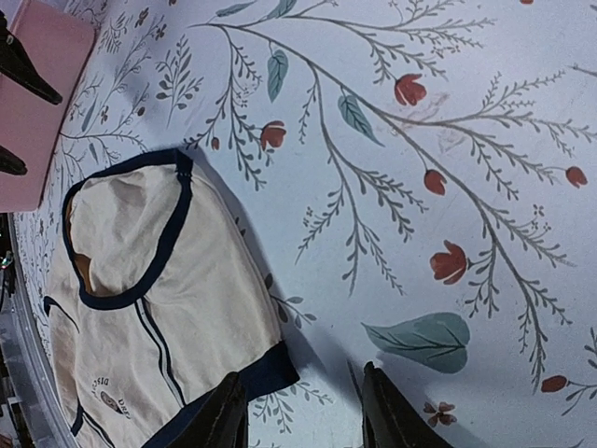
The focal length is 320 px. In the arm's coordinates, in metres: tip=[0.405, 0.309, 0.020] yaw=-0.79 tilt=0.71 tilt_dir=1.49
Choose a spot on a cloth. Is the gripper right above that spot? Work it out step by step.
Cloth: at (150, 326)
Spot straight below the gripper: (321, 371)
Offset right in the image ≈ -0.098 m
Offset up in the image ≈ 0.004 m
Image right, in the arm's axes = (cos(yaw), sin(yaw)) = (cos(-0.79), sin(-0.79)) = (0.704, -0.710)
Image up, in the arm's axes = (-sin(yaw), cos(yaw)) = (0.710, 0.704)
Move = offset right × image right + offset up × image up = -0.098 × (0.704, -0.710) + 0.004 × (0.710, 0.704) = (-0.066, 0.072) m
Goal = tip + move = (0.405, 0.309) + (-0.066, 0.072) = (0.339, 0.381) m
Distance to move = √((-0.066)² + 0.072²) = 0.098 m
Lined up (within 0.02 m)? 0.098 ≥ 0.02, so no
